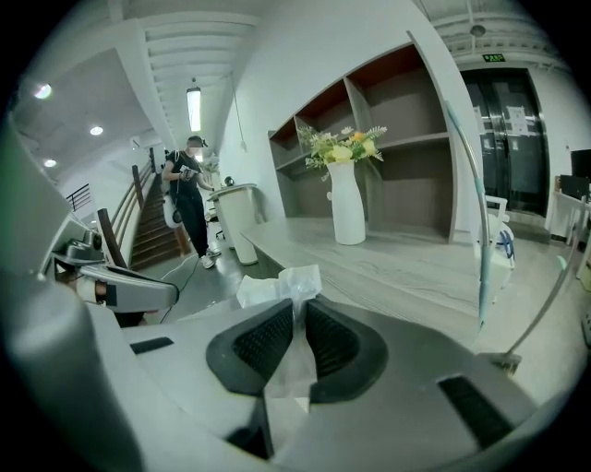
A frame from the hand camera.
Report the depth value at the spot at <294, 117>.
[A] 105 centimetres
[B] 30 centimetres
[C] 56 centimetres
[D] 16 centimetres
Answer: [C]
What's the camera's distance to the spot at <221, 272>?
[A] 64 centimetres
[B] 133 centimetres
Answer: [B]
Camera distance of the spot at <298, 158>?
[A] 224 centimetres
[B] 120 centimetres
[C] 64 centimetres
Answer: [C]
Looking at this photo, what's the depth of the spot at <345, 205>?
[A] 75 centimetres
[B] 37 centimetres
Answer: [B]
The spot at <402, 138> — depth?
[A] 10 centimetres
[B] 34 centimetres
[C] 19 centimetres
[D] 62 centimetres
Answer: [B]
Is the spot at <208, 119> located more distant from the camera compared to the spot at <362, 302>?
[A] No
[B] Yes
Answer: [B]
Estimate the distance that separates the spot at <298, 158> and the spot at <345, 205>.
[A] 24 centimetres
[B] 42 centimetres
Answer: [B]
